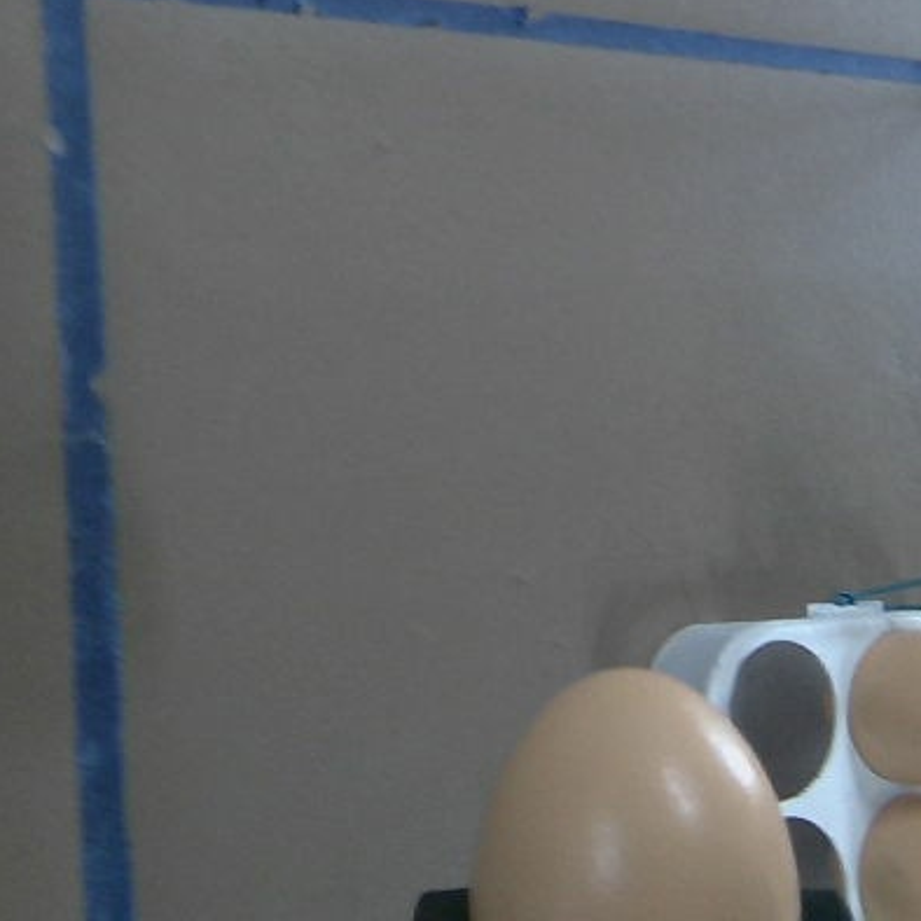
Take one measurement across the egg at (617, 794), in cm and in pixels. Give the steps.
Physical span ≈ 4.1 cm
Edges: (494, 794), (772, 794)
Span in pixels = 772 - 494 = 278 px
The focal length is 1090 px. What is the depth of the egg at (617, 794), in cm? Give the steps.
Distance from the camera = focal length × physical span / span in pixels = 1090 × 4.1 / 278 = 16.1 cm
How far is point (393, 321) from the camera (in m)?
0.293
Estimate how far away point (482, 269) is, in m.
0.309
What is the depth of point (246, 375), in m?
0.270
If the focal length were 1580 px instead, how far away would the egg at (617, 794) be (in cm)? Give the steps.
Distance from the camera = focal length × physical span / span in pixels = 1580 × 4.1 / 278 = 23.3 cm
